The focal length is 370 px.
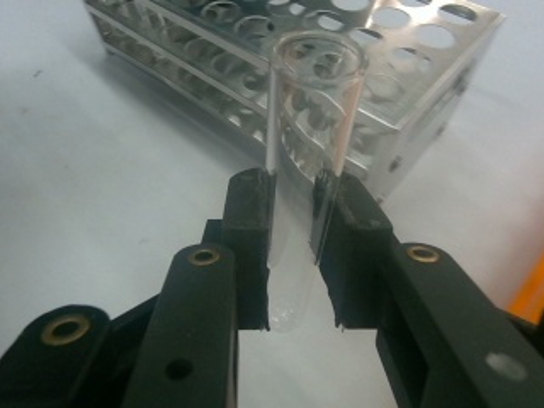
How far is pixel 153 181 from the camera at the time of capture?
0.724 ft

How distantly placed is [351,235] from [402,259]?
1.1cm

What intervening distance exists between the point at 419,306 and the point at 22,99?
303mm

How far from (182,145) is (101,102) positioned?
7.7 cm

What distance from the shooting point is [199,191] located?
216 mm

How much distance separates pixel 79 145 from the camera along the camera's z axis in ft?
0.780

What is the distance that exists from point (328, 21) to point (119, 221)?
152 mm

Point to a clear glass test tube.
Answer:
[310,153]

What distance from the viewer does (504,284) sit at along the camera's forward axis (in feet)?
0.597

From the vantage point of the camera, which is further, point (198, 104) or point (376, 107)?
point (198, 104)

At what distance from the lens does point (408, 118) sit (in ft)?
0.471

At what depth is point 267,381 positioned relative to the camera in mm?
160

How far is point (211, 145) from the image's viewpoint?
0.235 metres

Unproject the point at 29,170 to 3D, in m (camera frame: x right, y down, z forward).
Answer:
(-0.152, -0.021, 0.227)

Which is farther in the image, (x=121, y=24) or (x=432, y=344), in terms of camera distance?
(x=121, y=24)

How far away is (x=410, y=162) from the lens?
20.4 centimetres

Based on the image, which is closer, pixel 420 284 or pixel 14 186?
pixel 420 284

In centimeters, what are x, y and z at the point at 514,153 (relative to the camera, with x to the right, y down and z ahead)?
(14.7, -3.1, 22.6)
